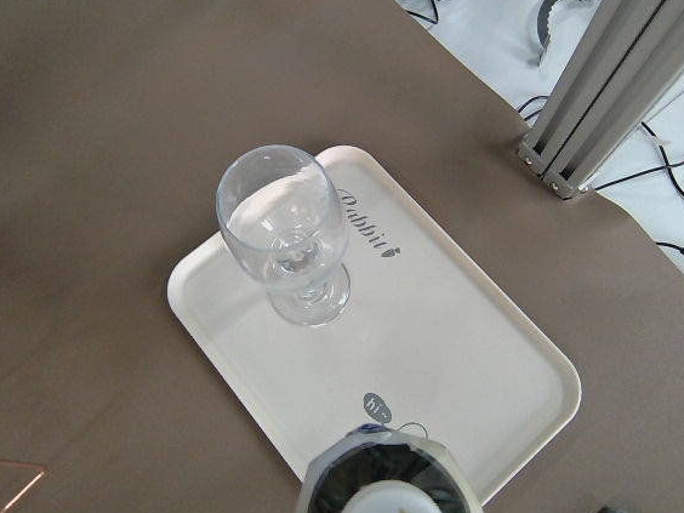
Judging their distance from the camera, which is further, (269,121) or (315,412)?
(269,121)

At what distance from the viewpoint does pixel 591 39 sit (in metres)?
0.36

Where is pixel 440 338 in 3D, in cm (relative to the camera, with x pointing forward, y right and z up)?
(46.9, 8.2, -6.9)

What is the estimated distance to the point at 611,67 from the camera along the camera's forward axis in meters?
0.36

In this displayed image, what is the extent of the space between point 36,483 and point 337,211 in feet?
1.12

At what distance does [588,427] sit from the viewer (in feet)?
1.46

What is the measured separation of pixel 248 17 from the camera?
579 millimetres

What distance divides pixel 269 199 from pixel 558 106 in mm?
245

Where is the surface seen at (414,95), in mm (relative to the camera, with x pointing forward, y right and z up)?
(542, 70, 157)

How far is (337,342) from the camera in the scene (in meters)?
0.47

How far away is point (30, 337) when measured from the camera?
1.589 ft

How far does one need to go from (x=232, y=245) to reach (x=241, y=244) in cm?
1.1

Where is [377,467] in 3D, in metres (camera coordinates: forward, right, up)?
(0.164, 0.010, -0.061)

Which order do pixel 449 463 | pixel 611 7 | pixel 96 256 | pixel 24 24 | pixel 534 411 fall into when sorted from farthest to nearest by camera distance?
pixel 24 24 > pixel 96 256 > pixel 534 411 > pixel 611 7 > pixel 449 463

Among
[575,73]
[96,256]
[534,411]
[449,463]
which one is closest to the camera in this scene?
[449,463]

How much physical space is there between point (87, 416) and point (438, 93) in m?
0.42

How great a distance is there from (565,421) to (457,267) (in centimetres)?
14.8

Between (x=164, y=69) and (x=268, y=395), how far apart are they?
34.1cm

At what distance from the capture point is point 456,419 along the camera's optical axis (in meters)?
0.45

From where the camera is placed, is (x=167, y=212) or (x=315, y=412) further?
(x=167, y=212)

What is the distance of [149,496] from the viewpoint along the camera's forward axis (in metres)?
0.44

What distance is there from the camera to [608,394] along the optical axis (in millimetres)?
451

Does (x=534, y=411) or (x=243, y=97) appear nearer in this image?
(x=534, y=411)
